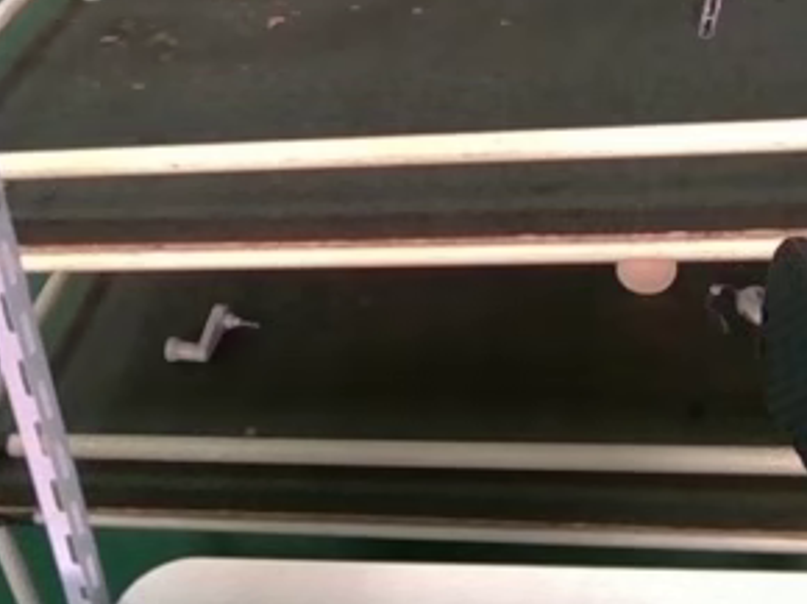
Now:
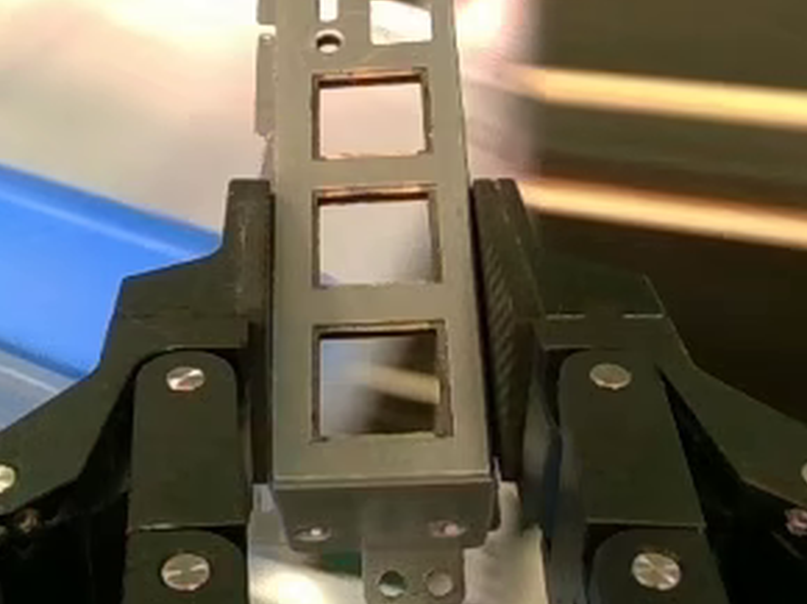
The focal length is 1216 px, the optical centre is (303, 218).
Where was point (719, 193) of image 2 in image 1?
[322, 229]
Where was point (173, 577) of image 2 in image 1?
on the gripper
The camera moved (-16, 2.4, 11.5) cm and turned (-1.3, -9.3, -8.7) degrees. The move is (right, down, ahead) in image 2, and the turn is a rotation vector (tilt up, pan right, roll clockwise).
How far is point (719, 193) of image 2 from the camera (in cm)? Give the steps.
Same point in image 1: (322, 229)
Lens distortion: small
With the camera's turn undone = (322, 229) rotated by (1.3, 9.3, 8.7) degrees = (521, 219)
Disparity in x = 521 - 719 = -198 px
Pixels from centre = 521 - 303 = 218 px
Depth = (focal length * move right - pixels from centre * move ahead) / disparity = (1216 * (-16) - 218 * 11.5) / (-198) = (-19456 - 2507) / (-198) = -21963 / (-198) = 110.9 cm
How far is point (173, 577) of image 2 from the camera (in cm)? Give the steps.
Same point in image 1: it moves with the camera, so can't triangulate
Estimated depth ~ 9.4 cm
